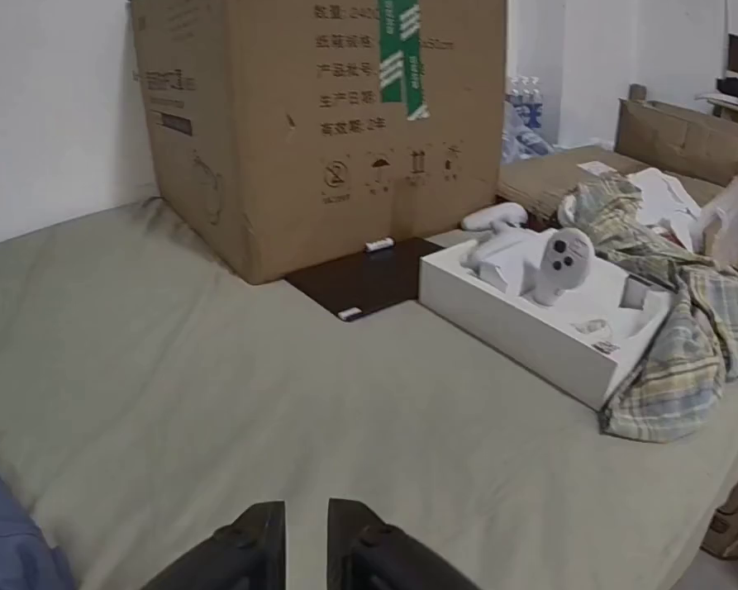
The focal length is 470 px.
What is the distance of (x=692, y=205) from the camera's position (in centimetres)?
82.2

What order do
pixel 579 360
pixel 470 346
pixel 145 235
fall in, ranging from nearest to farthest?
pixel 579 360 < pixel 470 346 < pixel 145 235

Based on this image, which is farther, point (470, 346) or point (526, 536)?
point (470, 346)

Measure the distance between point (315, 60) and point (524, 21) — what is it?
58.04 inches

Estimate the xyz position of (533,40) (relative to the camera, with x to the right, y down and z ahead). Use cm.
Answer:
(67.7, -100.2, 163.7)

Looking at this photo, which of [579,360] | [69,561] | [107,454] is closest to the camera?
[69,561]

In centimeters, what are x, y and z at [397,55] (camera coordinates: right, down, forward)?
(5.0, -35.8, 65.0)

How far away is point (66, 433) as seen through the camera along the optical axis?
38.8cm

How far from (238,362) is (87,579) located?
0.935 ft

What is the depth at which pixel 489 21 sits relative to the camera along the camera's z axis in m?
0.731

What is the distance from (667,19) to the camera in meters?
1.753

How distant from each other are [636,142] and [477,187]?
711 mm

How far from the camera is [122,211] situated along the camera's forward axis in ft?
3.254

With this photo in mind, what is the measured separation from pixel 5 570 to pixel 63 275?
1.887 feet

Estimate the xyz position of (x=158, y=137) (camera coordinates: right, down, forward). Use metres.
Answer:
(-0.457, -0.356, 0.933)

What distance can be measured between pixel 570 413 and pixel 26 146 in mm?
1144

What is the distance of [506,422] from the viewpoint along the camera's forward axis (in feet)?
1.432

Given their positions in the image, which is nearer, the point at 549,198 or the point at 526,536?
the point at 526,536

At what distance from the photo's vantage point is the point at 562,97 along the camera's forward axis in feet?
5.585

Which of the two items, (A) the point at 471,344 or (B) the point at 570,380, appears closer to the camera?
(B) the point at 570,380

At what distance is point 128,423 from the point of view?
0.409 meters

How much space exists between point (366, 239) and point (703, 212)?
686 millimetres

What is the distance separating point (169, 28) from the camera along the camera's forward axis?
2.210ft
